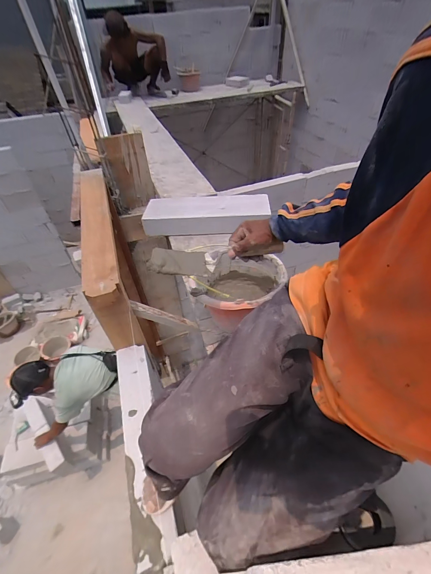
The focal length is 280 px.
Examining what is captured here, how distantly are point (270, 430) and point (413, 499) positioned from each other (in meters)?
0.30

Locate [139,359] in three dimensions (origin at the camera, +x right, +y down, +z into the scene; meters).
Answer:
(-0.275, 0.263, 1.009)

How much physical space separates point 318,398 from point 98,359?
170.7 cm

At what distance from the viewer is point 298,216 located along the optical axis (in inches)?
21.50

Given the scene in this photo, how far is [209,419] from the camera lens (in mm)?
343

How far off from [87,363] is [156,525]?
133.9 centimetres

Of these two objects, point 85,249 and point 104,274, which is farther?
point 85,249

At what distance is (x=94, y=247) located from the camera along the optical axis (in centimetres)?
98.3

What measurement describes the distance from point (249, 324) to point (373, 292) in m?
0.23

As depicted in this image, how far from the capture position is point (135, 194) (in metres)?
1.74

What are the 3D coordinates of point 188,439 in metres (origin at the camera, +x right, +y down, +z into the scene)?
(-0.032, 0.180, 0.329)

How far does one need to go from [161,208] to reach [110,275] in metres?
0.71

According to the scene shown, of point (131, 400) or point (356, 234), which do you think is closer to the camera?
point (356, 234)

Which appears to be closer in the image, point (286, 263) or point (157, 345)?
point (286, 263)

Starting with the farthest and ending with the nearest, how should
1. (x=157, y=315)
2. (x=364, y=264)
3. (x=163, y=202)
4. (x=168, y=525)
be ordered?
(x=163, y=202) > (x=157, y=315) > (x=168, y=525) > (x=364, y=264)

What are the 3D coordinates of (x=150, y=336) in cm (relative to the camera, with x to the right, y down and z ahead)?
(-60.3, 45.7, 257.8)

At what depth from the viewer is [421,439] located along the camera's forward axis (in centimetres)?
25.5

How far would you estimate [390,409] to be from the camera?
0.963 ft

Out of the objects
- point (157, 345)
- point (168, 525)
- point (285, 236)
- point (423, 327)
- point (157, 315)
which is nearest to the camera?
point (423, 327)

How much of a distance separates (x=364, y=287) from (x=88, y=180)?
56.44 inches

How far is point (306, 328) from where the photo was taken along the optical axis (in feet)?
1.50

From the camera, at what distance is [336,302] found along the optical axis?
381 millimetres

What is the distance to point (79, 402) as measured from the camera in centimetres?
176.6
